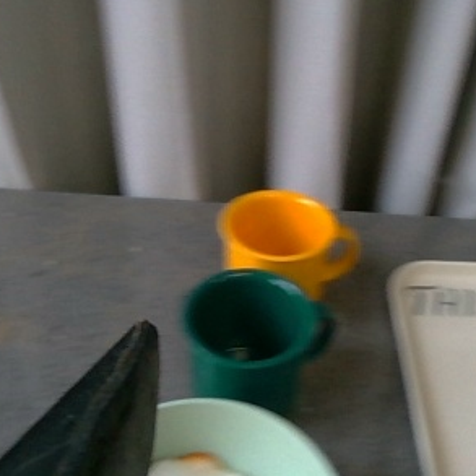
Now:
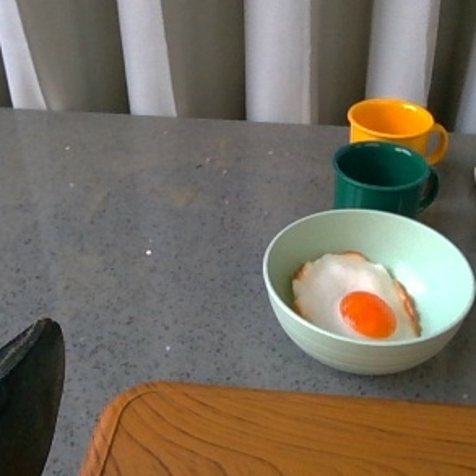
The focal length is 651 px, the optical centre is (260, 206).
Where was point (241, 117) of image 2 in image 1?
[112, 190]
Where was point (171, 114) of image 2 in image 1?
[21, 185]
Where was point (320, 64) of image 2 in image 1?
[206, 129]
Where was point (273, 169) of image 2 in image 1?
[136, 277]
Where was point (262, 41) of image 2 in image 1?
[127, 103]
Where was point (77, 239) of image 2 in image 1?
out of view
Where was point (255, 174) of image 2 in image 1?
[110, 286]
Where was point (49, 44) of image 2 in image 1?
out of view
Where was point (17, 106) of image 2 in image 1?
out of view
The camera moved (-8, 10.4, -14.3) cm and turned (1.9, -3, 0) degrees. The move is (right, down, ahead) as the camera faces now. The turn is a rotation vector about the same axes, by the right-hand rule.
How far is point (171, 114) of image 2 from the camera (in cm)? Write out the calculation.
In image 1: (21, 185)
Lens distortion: small
Without the rotation = (21, 185) rotated by (-1.9, 3, 0) degrees = (59, 207)
Disparity in x = 59 - 171 = -112 px
Pixels from centre = 59 - 260 = -201 px
Depth = (focal length × move right - pixels from centre × move ahead) / disparity = (651 × (-8) - (-201) × (-14.3)) / (-112) = (-5208 - 2874.3) / (-112) = -8082.3 / (-112) = 72.2 cm
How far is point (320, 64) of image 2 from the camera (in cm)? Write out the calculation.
In image 1: (206, 129)
Lens distortion: small
Without the rotation = (206, 129) rotated by (-1.9, 3, 0) degrees = (240, 151)
Disparity in y = 151 - 64 = 87 px
Pixels from centre = 151 - 206 = -55 px
Depth = (focal length × move down - pixels from centre × move ahead) / disparity = (651 × 10.4 - (-55) × (-14.3)) / 87 = (6770.4 - 786.5) / 87 = 5983.9 / 87 = 68.8 cm
